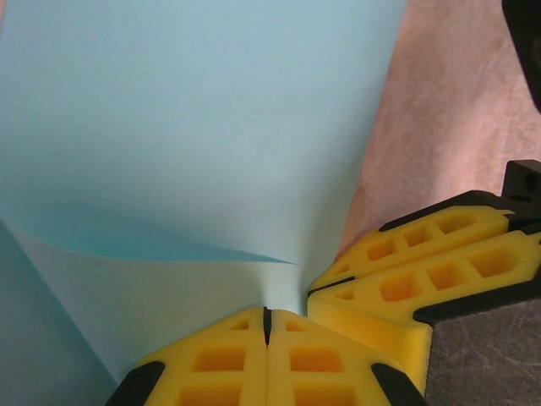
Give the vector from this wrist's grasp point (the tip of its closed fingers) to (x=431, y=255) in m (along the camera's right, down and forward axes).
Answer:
(0.048, -0.020, 0.003)

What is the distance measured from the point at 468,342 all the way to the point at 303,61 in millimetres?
78

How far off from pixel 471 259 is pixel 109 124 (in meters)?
0.090

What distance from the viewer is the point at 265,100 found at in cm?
8.0

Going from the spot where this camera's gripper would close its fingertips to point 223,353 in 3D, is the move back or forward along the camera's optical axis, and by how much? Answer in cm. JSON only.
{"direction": "back", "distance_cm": 2.2}

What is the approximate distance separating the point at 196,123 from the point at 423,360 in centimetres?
7.3

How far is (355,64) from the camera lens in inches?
4.07

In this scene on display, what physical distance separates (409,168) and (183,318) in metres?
0.114

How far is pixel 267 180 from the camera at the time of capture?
0.283 ft

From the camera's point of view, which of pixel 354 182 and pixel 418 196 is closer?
pixel 354 182

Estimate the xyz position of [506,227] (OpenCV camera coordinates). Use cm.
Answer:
(6.8, 0.6, 9.3)

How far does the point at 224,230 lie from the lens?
0.080 meters

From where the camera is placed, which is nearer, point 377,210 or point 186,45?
point 186,45

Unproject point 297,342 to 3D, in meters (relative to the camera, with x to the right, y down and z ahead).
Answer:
(0.007, 0.029, 0.072)

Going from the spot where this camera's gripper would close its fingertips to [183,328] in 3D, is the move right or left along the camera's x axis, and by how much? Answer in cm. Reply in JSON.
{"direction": "left", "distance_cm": 2.0}

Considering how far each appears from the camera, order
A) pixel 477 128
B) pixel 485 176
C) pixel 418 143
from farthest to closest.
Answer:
pixel 485 176
pixel 477 128
pixel 418 143

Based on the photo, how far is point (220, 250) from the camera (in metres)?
0.080

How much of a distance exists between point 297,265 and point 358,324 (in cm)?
2.5

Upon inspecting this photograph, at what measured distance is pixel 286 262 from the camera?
0.325 ft

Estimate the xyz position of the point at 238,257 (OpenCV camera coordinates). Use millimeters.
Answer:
(-7, 13, 85)

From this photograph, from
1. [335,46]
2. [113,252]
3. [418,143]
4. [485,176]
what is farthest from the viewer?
[485,176]

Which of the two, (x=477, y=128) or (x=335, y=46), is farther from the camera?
(x=477, y=128)

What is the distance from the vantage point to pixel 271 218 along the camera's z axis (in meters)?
0.090

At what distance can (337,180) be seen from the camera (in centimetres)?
10.9

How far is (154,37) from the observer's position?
61 millimetres

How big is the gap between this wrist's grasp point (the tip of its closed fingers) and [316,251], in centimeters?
2.9
